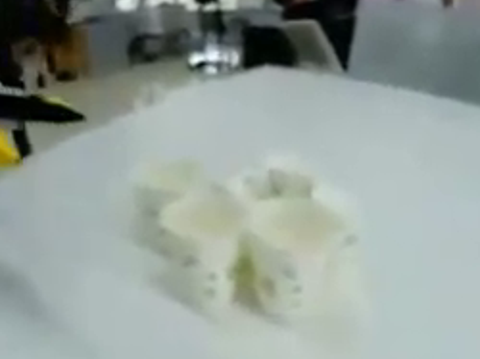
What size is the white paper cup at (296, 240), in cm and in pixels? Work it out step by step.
Physical span ~ 10.4 cm
Edges: (273, 316), (310, 199)
Span in pixels = sqrt((310 - 273)**2 + (316 - 199)**2) = 123 px
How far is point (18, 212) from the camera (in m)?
0.541
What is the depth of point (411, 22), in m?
0.941
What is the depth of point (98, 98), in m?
4.080
